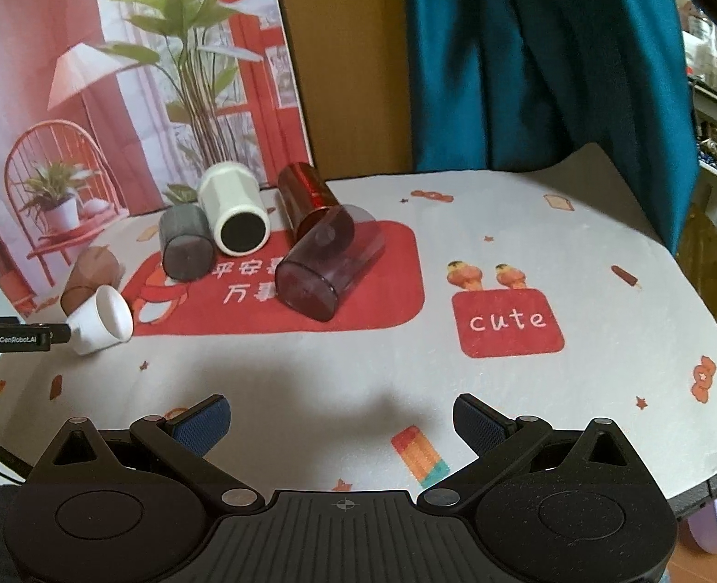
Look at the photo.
deeper object, point (611, 127) vs point (308, 152) = Point (308, 152).
point (308, 152) → point (535, 57) length = 0.52 metres.
d(point (611, 127), point (329, 351)) = 0.44 metres.
closest to lens, point (471, 185) or point (329, 351) = Point (329, 351).
